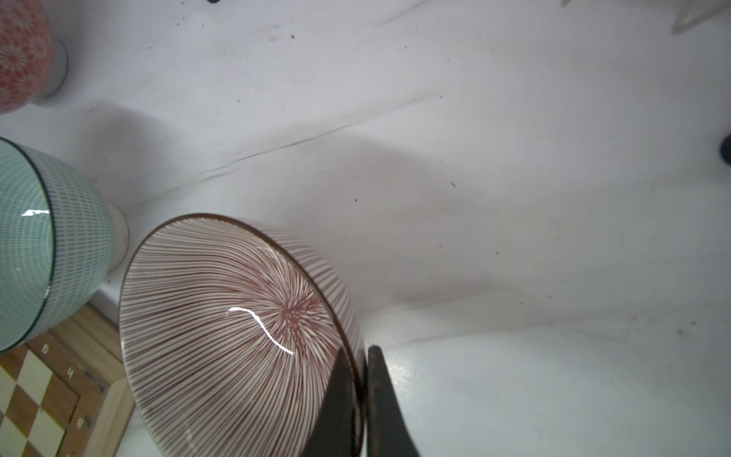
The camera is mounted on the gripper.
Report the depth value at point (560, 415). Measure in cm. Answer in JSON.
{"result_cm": 13.3}
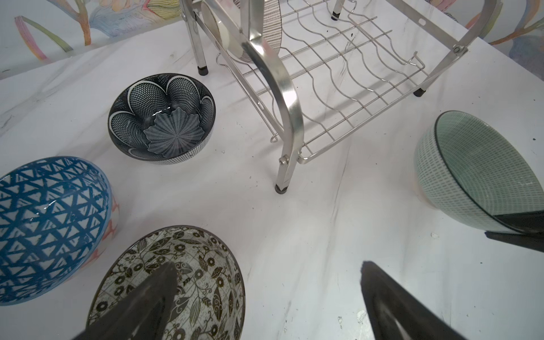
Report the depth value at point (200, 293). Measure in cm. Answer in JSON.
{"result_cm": 19.4}
